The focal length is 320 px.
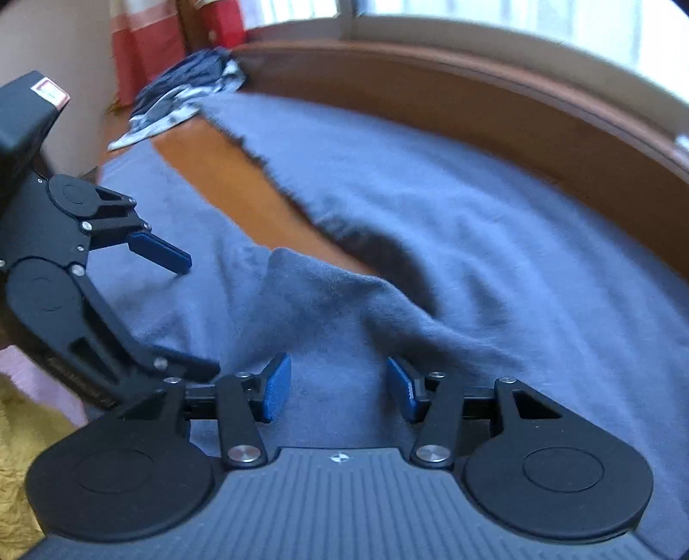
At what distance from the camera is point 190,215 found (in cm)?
29.4

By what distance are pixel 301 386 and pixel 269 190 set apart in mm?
215

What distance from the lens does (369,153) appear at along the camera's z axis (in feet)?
1.04

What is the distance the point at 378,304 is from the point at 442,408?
8.7 cm

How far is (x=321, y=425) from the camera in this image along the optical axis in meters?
0.13

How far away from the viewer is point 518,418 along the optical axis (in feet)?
0.21

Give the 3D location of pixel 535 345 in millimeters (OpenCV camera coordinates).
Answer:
(105, 36, 152)

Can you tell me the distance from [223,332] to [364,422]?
0.373 feet

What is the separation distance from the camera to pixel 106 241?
0.16 meters

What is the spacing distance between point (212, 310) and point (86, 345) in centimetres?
11.0

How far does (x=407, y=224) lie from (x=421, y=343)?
0.366ft

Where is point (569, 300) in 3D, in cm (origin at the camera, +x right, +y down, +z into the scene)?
(14.7, 1.3, 17.3)

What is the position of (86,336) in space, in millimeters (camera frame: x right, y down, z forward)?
(-111, 24, 103)

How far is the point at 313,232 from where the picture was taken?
0.823ft

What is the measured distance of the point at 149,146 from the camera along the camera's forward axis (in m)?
0.49

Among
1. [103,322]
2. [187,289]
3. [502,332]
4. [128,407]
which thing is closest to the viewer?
[128,407]

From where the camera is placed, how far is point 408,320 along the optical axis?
149 mm

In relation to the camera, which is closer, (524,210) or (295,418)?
(295,418)

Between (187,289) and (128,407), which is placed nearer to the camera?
(128,407)

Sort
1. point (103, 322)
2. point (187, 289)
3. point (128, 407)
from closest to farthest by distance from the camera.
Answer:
1. point (128, 407)
2. point (103, 322)
3. point (187, 289)

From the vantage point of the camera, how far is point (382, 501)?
0.143 feet

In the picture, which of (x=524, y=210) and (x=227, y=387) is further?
(x=524, y=210)

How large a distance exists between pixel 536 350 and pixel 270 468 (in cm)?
15.5
